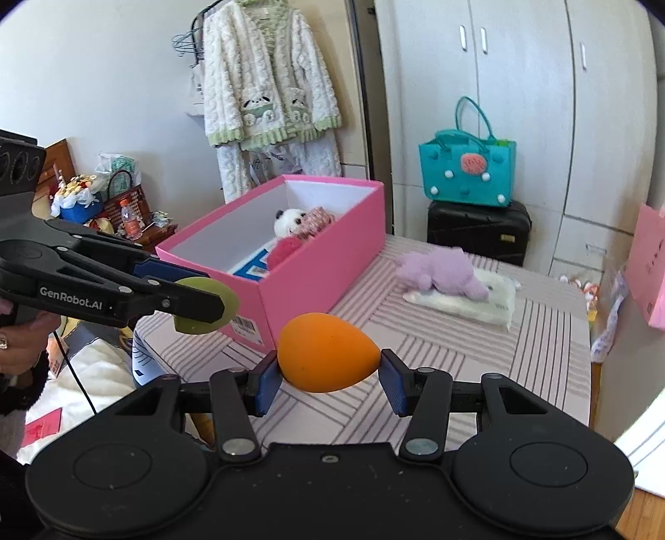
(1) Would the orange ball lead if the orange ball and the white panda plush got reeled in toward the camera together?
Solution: Yes.
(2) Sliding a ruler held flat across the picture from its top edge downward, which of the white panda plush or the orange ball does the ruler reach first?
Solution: The white panda plush.
